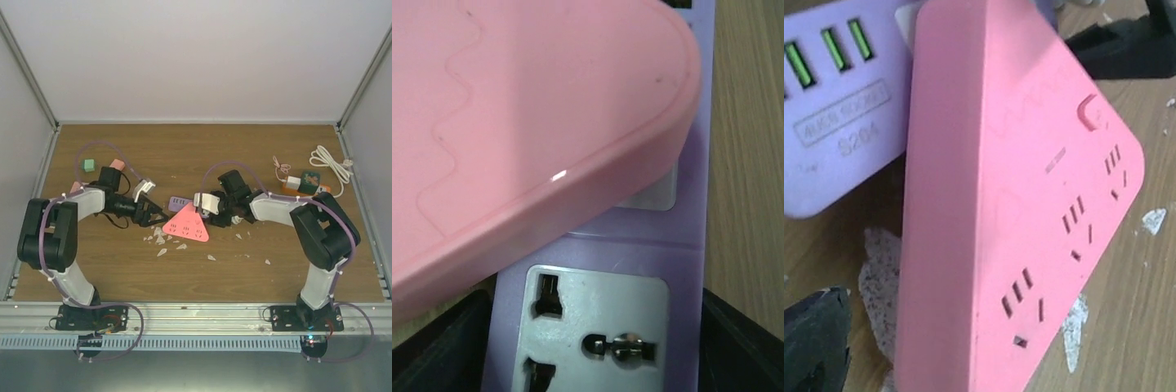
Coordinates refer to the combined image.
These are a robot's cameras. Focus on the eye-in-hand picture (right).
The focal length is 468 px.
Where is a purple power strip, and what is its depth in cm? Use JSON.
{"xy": [791, 123], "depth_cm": 11.7}
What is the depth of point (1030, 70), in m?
0.153
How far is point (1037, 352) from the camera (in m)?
0.149
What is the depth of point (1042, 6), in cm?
21.6
